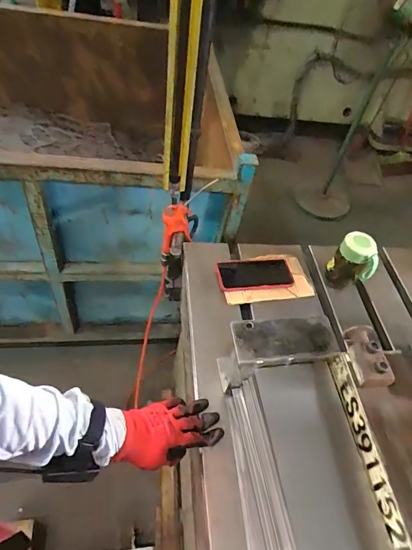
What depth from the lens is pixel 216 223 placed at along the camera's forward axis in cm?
120.5

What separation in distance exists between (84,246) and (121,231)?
13.8 centimetres

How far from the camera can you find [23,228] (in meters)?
1.126

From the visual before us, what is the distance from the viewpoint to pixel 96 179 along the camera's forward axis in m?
0.979

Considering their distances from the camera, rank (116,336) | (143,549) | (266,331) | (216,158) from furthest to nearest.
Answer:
1. (116,336)
2. (216,158)
3. (143,549)
4. (266,331)

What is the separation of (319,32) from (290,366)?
92.87 inches

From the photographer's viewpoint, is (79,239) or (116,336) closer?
(79,239)

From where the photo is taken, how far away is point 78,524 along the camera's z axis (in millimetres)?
1198

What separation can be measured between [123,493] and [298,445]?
0.922 m

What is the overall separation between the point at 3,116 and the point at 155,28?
805mm

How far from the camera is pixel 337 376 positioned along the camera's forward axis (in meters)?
0.591

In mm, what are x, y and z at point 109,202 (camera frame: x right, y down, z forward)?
(-299, -225, 1151)

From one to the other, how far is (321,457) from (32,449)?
39.1 cm

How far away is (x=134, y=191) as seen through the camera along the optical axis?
1101 millimetres

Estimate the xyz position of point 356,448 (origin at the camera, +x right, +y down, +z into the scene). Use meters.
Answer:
(0.212, 0.244, 0.523)

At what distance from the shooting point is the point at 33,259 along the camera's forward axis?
1.231 m

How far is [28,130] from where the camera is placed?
1.730m

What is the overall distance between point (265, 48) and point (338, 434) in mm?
2551

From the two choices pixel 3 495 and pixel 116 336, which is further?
pixel 116 336

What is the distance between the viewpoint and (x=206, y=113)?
1.215m

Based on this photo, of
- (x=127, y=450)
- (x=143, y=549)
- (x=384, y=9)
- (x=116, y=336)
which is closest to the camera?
(x=127, y=450)

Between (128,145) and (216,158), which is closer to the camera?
(216,158)

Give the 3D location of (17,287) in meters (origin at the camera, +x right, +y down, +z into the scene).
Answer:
(-0.701, 0.046, 1.378)
